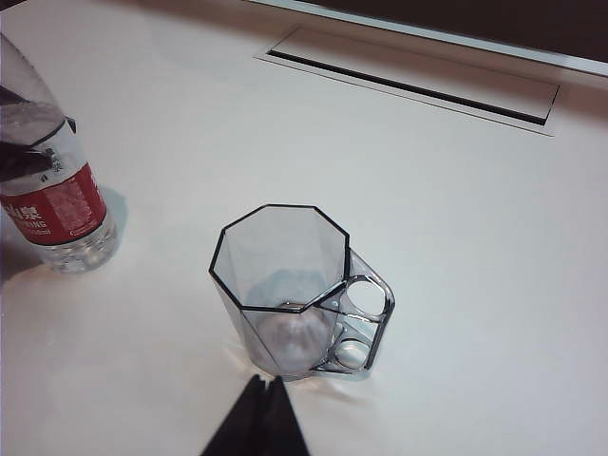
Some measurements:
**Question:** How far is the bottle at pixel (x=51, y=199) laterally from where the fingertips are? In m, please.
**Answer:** Left: 0.180 m.

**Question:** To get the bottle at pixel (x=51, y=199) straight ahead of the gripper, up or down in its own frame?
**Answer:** Down.

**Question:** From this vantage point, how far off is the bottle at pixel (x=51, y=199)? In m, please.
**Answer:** 0.312 m.

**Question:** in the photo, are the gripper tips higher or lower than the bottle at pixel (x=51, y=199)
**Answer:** Lower.

